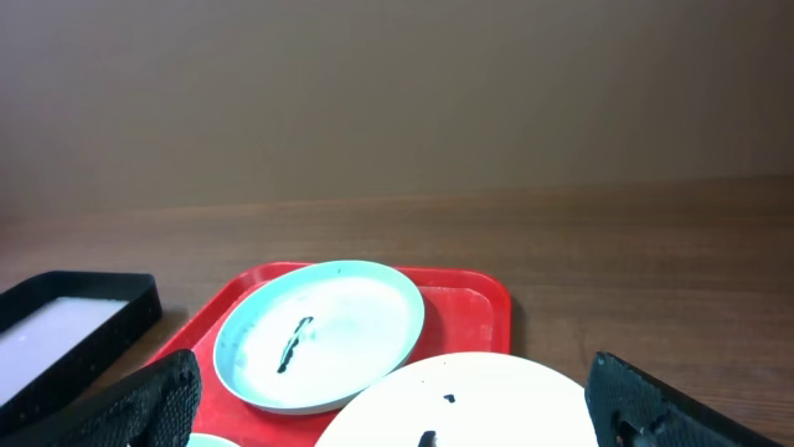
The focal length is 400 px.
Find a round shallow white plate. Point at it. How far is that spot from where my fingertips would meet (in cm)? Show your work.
Where the fingertips would meet: pixel (392, 369), depth ≈ 9.5 cm
Round shallow white plate: pixel (320, 333), depth ≈ 37.4 cm
Forward = object depth - fingertip depth = 37.4 - 9.5 = 27.9 cm
Right of the fingertips ≈ -6.7 cm
Down from the fingertips ≈ 6.9 cm
Distance = √(forward² + right² + down²) = √(27.9² + (-6.7)² + 6.9²) = 29.5 cm
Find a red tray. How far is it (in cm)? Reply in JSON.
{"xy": [467, 298], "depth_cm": 39.7}
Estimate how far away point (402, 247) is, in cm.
50.0
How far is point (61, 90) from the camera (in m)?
0.64
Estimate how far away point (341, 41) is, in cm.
54.1
